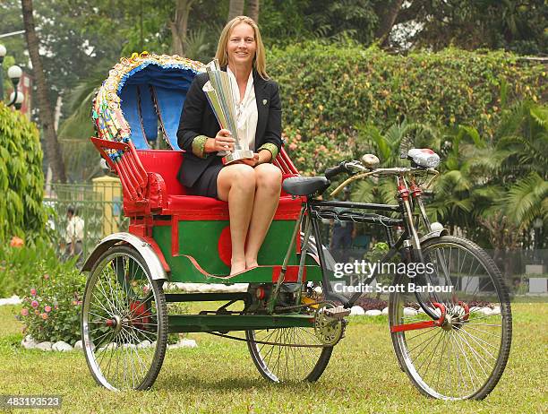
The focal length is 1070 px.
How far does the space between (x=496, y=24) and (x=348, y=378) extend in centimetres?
2043

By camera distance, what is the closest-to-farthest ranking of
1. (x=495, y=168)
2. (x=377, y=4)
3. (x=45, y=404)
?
(x=45, y=404) < (x=495, y=168) < (x=377, y=4)

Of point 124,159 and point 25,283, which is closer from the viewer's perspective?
point 124,159

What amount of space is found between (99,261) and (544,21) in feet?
69.5

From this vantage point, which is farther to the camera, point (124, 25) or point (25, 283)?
point (124, 25)

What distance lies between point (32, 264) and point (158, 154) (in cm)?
647

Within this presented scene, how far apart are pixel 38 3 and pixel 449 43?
34.4 meters

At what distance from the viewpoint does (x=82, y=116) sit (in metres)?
25.2

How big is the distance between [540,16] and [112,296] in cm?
2123

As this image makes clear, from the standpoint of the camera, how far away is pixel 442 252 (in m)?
5.52

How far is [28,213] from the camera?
13969 millimetres

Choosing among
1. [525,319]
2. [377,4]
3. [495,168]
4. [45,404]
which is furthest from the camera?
[377,4]

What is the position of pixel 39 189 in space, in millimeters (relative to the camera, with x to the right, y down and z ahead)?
(-3060, -228, 13969)

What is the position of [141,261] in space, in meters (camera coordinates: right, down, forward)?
(-0.73, 0.30, 5.93)

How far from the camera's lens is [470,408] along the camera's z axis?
515 cm

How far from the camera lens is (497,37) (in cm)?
2564

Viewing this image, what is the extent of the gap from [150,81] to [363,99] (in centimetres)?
1063

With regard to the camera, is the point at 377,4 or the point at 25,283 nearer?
the point at 25,283

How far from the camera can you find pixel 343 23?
84.8ft

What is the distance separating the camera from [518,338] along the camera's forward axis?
30.3ft

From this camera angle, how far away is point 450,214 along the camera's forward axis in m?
15.4

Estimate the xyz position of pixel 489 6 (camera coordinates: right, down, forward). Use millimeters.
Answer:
(5147, -4783, 25547)

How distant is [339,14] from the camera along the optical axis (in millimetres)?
25719
